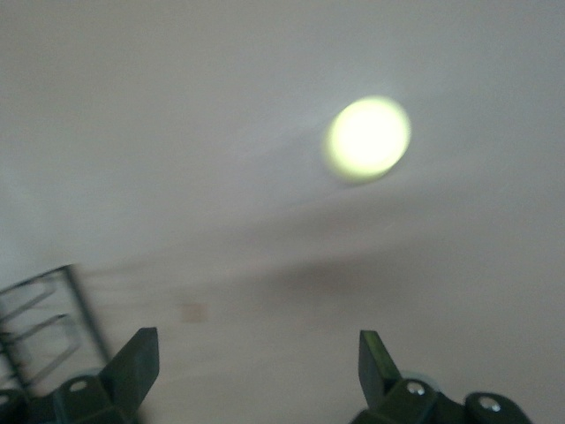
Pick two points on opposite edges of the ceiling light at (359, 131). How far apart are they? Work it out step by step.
True span ≈ 5.8 cm
Edges: (339, 112), (393, 165)
Apparent span = √((393 - 339)² + (165 - 112)²) = 76 px
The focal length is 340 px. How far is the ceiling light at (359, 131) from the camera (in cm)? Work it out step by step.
Distance = focal length · true span / apparent span = 340 · 5.8 / 76 = 25.9 cm
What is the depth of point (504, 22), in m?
0.306
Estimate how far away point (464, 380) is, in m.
0.352
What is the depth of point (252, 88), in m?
0.346
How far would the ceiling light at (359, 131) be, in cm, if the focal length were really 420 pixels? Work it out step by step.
Distance = focal length · true span / apparent span = 420 · 5.8 / 76 = 32.1 cm
